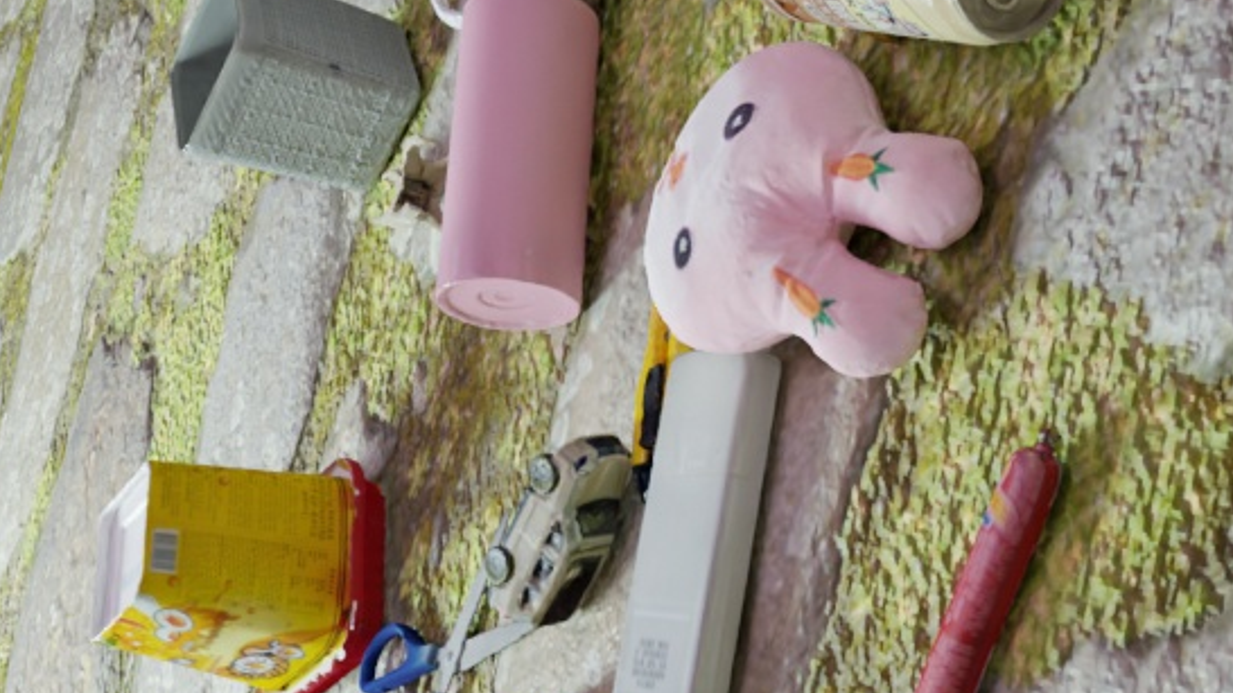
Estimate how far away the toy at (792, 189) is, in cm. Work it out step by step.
Opposite edges: (837, 50), (698, 351)
Real size ≈ 11.9 cm
Size in pixels = √((837 − 698)² + (351 − 50)²) = 332 px
Focal length ≈ 2070 px
Distance from the camera = focal length × real size ÷ size in pixels = 2070 × 11.9 ÷ 332 = 74.2 cm
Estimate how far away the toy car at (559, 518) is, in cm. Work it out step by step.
Opposite edges: (610, 434), (515, 622)
Real size ≈ 8.6 cm
Size in pixels = √((610 − 515)² + (622 − 434)²) = 211 px
Distance from the camera = focal length × real size ÷ size in pixels = 2070 × 8.6 ÷ 211 = 84.4 cm
